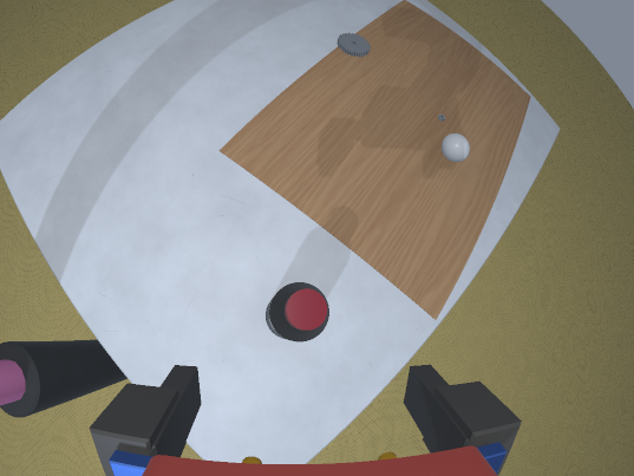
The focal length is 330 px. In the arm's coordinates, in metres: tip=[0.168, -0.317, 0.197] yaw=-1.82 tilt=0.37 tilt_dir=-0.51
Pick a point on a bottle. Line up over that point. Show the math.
Bottle: at (298, 312)
Where the gripper would land: (271, 353)
Offset right in the image: about 0.010 m
Offset up in the image: about 0.038 m
Image right, in the arm's axes = (cos(yaw), sin(yaw)) = (cos(-1.82), sin(-1.82)) = (-0.247, -0.969)
Image up, in the arm's axes = (-sin(yaw), cos(yaw)) = (0.969, -0.247)
Move = offset right * image right + offset up * image up = 0.010 * (-0.247, -0.969) + 0.038 * (0.969, -0.247) = (0.034, -0.019) m
Goal = tip + move = (0.168, -0.317) + (0.034, -0.019) = (0.202, -0.336) m
Length of the move = sqrt(0.034^2 + (-0.019)^2) = 0.039 m
Lined up before moving (within 0.02 m)? 0.039 >= 0.02, so no
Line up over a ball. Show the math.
Ball: at (455, 148)
Where the gripper would land: (271, 353)
Offset right in the image: about 0.229 m
Offset up in the image: about 0.248 m
Image right, in the arm's axes = (cos(yaw), sin(yaw)) = (cos(-1.82), sin(-1.82)) = (-0.247, -0.969)
Image up, in the arm's axes = (-sin(yaw), cos(yaw)) = (0.969, -0.247)
Move = offset right * image right + offset up * image up = 0.229 * (-0.247, -0.969) + 0.248 * (0.969, -0.247) = (0.184, -0.283) m
Goal = tip + move = (0.168, -0.317) + (0.184, -0.283) = (0.352, -0.600) m
Length of the move = sqrt(0.184^2 + (-0.283)^2) = 0.338 m
Lined up before moving (within 0.02 m)? 0.338 >= 0.02, so no
